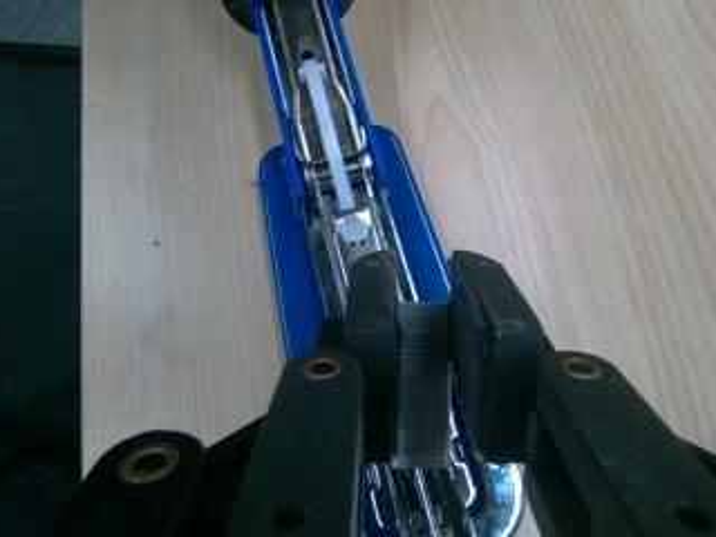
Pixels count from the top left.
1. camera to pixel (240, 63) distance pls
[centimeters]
18.2 cm
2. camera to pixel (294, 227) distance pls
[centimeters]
15.0 cm
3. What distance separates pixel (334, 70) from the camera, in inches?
5.6 in
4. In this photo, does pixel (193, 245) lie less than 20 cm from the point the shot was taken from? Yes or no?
yes
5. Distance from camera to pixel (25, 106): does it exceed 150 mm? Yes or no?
yes
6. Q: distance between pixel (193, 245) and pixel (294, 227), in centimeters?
3.7 cm
